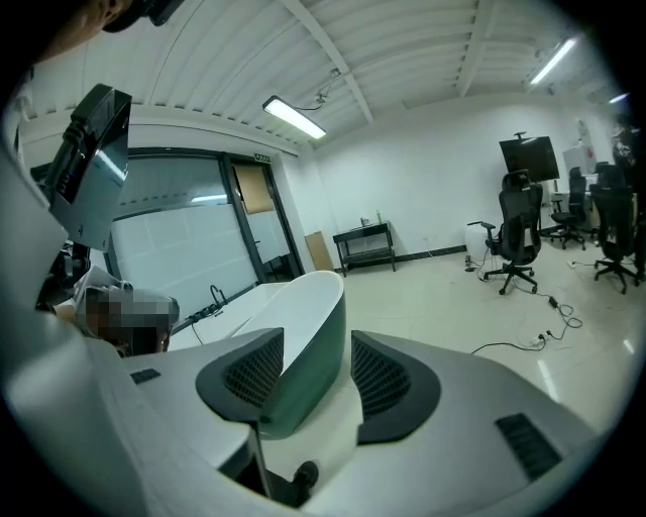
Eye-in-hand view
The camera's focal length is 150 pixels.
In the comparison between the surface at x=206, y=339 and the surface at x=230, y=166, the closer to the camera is the surface at x=206, y=339.
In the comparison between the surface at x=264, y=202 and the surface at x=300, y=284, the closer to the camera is the surface at x=300, y=284.
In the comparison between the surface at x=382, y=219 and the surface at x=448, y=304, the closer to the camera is the surface at x=448, y=304.
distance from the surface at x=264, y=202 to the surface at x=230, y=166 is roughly 0.79 m
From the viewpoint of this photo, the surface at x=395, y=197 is 2.42 m away.
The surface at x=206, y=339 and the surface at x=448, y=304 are 2.28 m apart.
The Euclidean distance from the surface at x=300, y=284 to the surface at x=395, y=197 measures 2.24 m.
